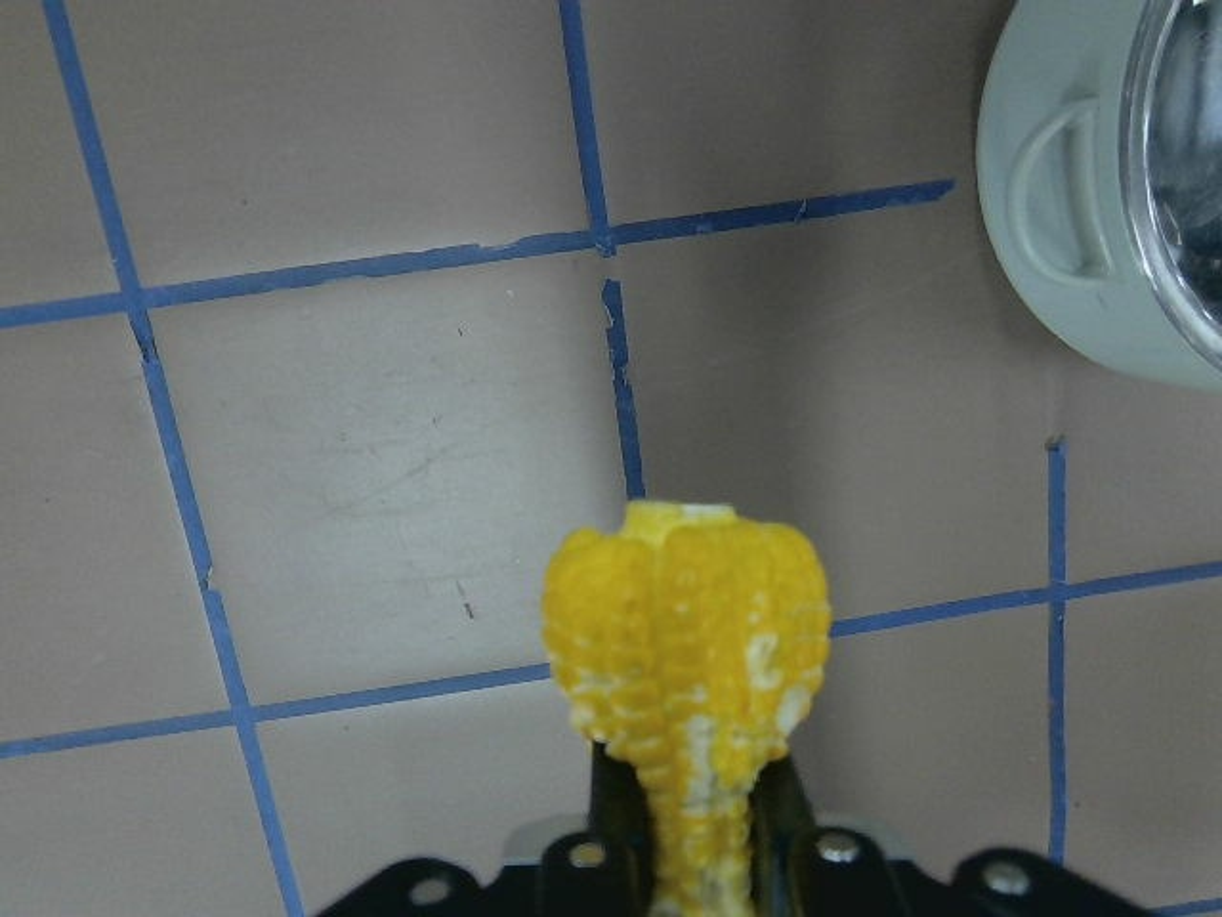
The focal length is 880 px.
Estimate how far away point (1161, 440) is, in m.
0.502
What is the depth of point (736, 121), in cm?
44.0
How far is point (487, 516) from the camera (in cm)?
48.5
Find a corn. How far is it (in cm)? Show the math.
Location: (690, 619)
Endpoints: (571, 708), (808, 708)
Span in the image = 808 - 571 = 237 px
Real span ~ 3.9 cm
Distance = focal length * real span / span in the image = 880 * 3.9 / 237 = 14.5 cm
